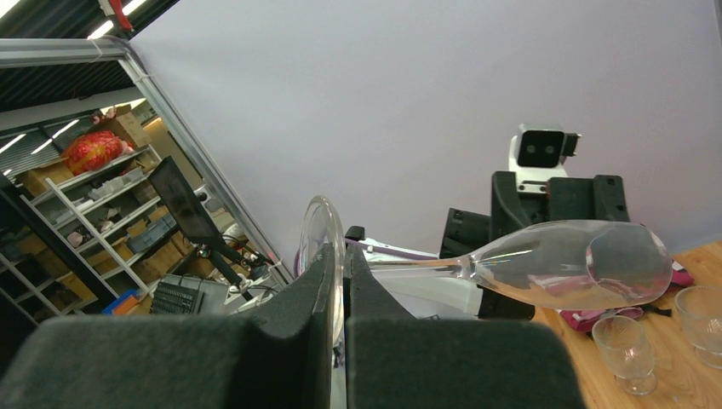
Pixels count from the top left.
The z-distance from the camera to the surface at (x=381, y=373) is 3cm.
The z-distance from the camera to the surface at (x=33, y=279) is 395cm.
The surface at (x=696, y=184) has a depth from the camera of 75cm.
The distance from the camera to the surface at (x=157, y=303) is 97cm.
In camera coordinates, the surface at (x=192, y=231) has a depth of 86cm.
